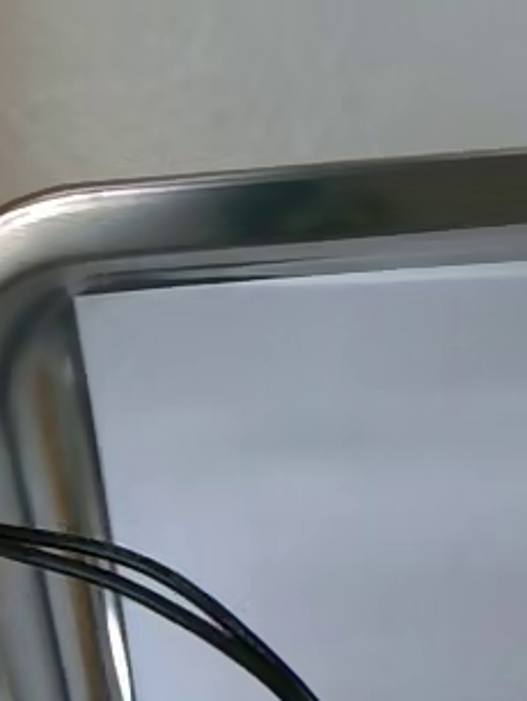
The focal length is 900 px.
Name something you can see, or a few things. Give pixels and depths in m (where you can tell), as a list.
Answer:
- tray [381, 198]: 0.148 m
- black cable [198, 617]

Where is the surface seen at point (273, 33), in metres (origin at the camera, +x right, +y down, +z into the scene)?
(0.002, -0.058, 0.171)

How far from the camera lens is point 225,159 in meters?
0.175

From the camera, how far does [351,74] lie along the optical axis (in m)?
0.172

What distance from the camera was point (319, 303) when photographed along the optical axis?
17.9 centimetres

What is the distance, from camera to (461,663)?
0.197 meters

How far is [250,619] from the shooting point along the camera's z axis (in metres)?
0.194

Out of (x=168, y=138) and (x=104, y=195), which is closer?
(x=104, y=195)

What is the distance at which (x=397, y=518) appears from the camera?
189 mm

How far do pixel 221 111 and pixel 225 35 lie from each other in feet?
0.044

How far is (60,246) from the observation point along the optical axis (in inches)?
5.94

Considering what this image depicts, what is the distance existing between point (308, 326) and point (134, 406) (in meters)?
0.038

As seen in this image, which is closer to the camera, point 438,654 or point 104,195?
point 104,195

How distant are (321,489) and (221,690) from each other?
53 millimetres

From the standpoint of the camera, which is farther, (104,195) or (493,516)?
(493,516)

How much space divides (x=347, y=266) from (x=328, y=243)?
0.027 meters

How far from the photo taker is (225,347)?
0.181 metres

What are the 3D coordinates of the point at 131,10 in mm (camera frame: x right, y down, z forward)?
(-23, -61, 170)
